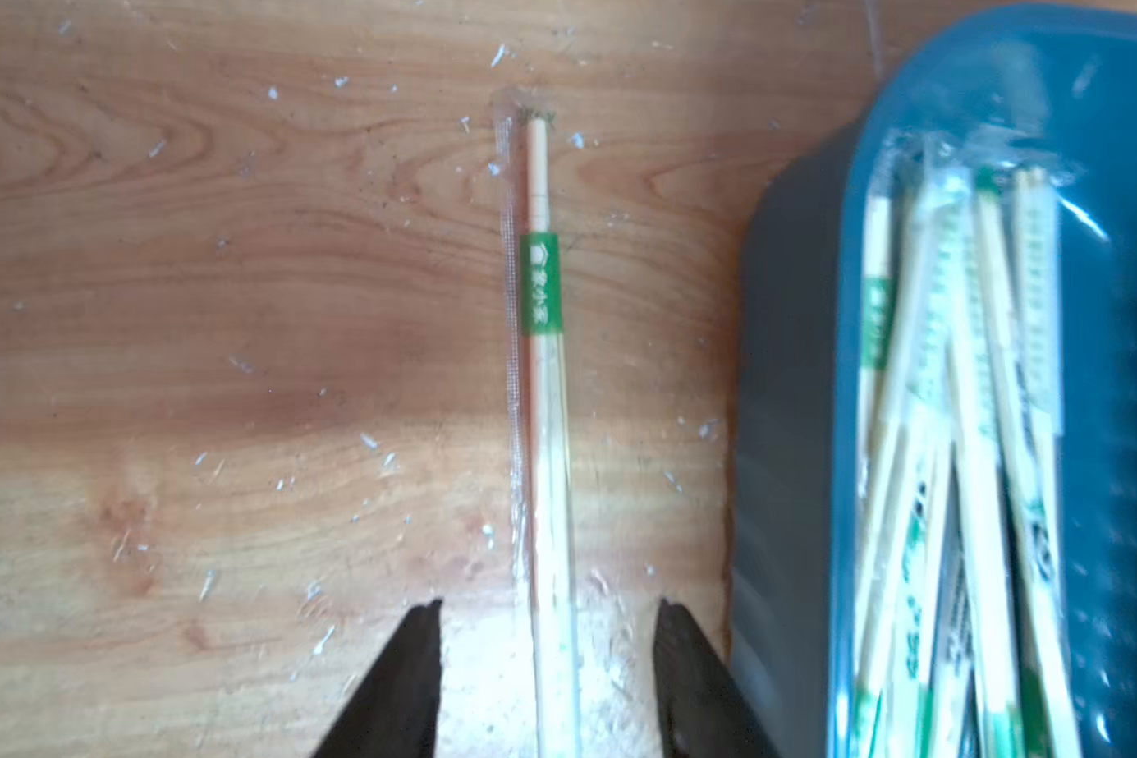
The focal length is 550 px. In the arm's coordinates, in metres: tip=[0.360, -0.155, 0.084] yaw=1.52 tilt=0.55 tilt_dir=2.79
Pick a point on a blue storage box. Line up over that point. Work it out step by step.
Blue storage box: at (788, 369)
Where the gripper would land: (498, 516)
Offset right in the picture ≈ 0.066 m
Offset up in the picture ≈ 0.040 m
Picture right, in the arm's axes = (cos(yaw), sin(yaw)) = (cos(1.52), sin(1.52)) = (0.051, 0.999)
Picture up, in the arm's axes = (-sin(yaw), cos(yaw)) = (-0.999, 0.051)
Move = offset right × picture right + offset up × picture up = 0.066 × (0.051, 0.999) + 0.040 × (-0.999, 0.051) = (-0.037, 0.068) m
Goal = tip + move = (0.360, -0.155) + (-0.037, 0.068) = (0.323, -0.087) m
Distance to move = √((-0.037)² + 0.068²) = 0.077 m
Lined up before the move (within 0.02 m)? 0.077 ≥ 0.02, so no
